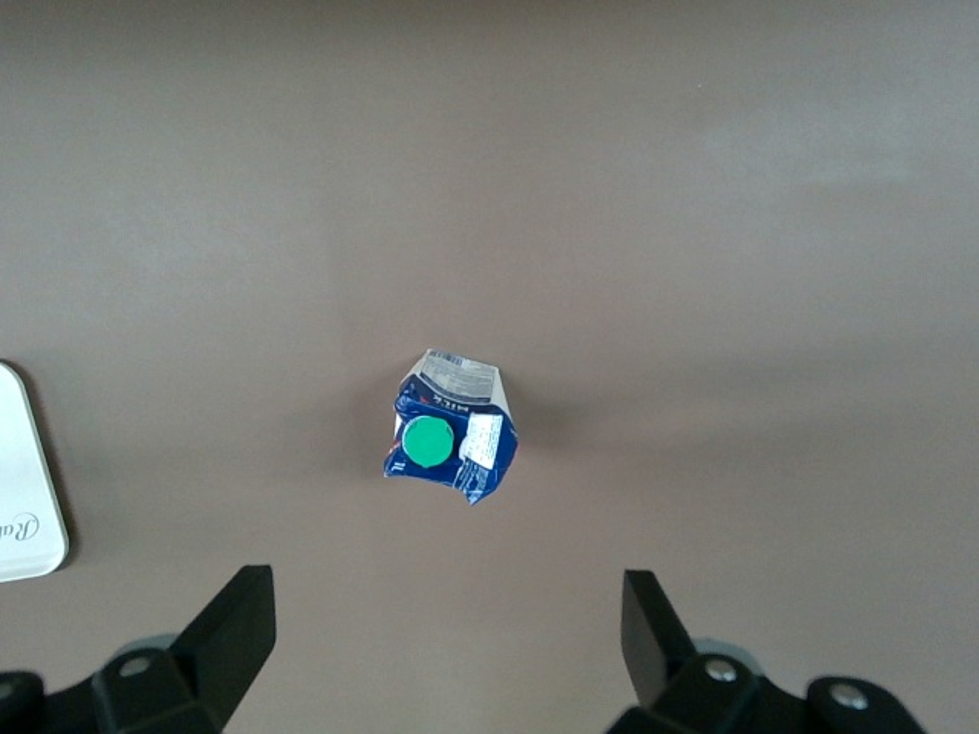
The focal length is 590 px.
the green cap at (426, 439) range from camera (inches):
15.3
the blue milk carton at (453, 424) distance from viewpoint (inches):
15.3
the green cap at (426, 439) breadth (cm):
3.3
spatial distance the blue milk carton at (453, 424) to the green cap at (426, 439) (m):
0.021
